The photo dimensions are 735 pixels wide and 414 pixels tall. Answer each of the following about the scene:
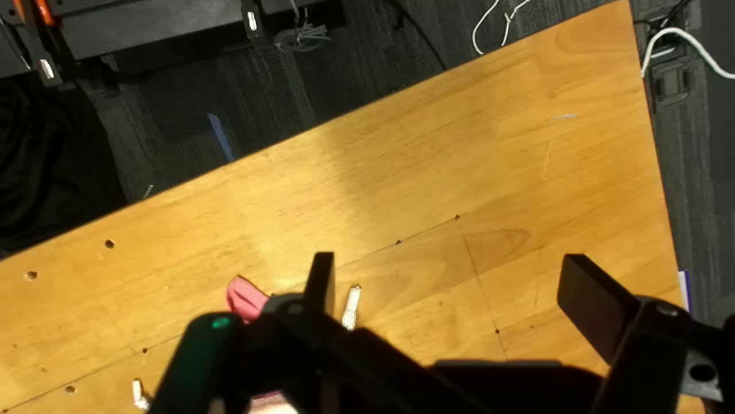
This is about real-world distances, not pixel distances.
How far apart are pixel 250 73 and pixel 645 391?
1258 millimetres

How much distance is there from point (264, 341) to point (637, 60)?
468 millimetres

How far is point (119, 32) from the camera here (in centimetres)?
47.8

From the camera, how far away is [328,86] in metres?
1.240

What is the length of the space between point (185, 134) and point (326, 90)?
431 mm

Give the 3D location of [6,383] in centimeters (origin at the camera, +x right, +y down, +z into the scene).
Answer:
(-37.6, 18.0, 43.6)

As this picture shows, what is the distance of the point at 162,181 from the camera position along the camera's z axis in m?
1.264

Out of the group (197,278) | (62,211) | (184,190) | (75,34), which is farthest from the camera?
(62,211)

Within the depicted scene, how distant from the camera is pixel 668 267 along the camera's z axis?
49.5 cm

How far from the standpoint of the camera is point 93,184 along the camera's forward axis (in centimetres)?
117.5

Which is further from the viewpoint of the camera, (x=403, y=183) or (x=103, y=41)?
(x=103, y=41)

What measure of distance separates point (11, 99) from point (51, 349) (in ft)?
3.025

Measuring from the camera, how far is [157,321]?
438 millimetres

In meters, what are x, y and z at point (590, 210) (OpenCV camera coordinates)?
(0.243, 0.001, 0.463)

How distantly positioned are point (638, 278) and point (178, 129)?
1172 mm

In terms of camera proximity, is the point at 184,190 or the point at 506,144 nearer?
the point at 184,190

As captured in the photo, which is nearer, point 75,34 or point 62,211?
point 75,34

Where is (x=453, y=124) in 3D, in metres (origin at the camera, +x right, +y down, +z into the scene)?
(0.084, -0.085, 0.421)

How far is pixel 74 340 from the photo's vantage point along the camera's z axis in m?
0.432

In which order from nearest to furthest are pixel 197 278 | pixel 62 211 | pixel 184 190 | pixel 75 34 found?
1. pixel 184 190
2. pixel 197 278
3. pixel 75 34
4. pixel 62 211

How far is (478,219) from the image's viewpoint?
1.478ft

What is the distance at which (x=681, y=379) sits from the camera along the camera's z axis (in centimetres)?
8.4

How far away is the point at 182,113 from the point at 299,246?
95.3cm
